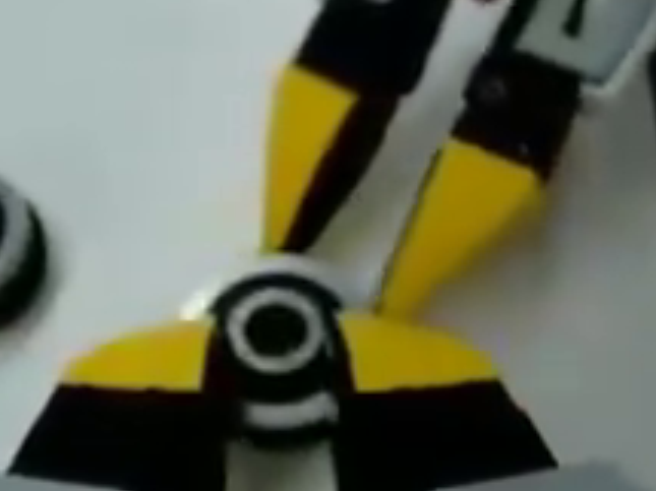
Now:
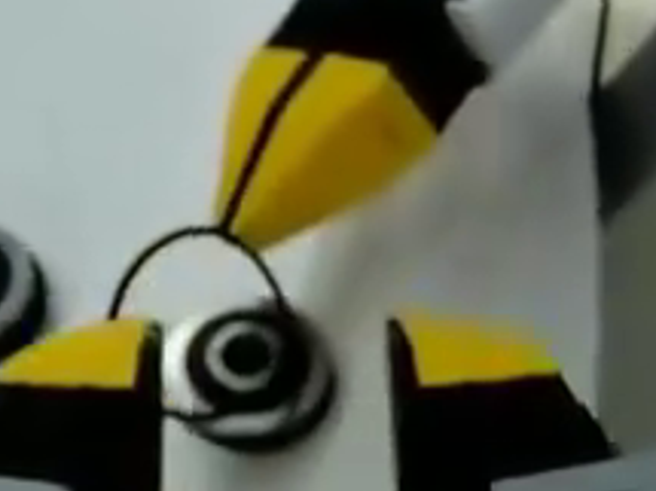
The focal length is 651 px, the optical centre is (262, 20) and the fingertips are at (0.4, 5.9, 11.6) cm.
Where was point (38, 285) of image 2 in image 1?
[36, 237]
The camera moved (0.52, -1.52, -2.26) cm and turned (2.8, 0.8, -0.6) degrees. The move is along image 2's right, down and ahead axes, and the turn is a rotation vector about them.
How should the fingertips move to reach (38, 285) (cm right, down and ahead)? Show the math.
Match in image 1: (36, 237)
Lens distortion: too large to triangulate
Depth ≈ 17.1 cm
Right of the camera ≈ -6.6 cm
Down from the camera ≈ 7.7 cm
Offset = (right, down, depth) − fingertips = (-6.6, 7.7, 17.1) − (0.4, 5.9, 11.6) = (-7.0, 1.8, 5.5) cm
Is that point where the fingertips would close? no
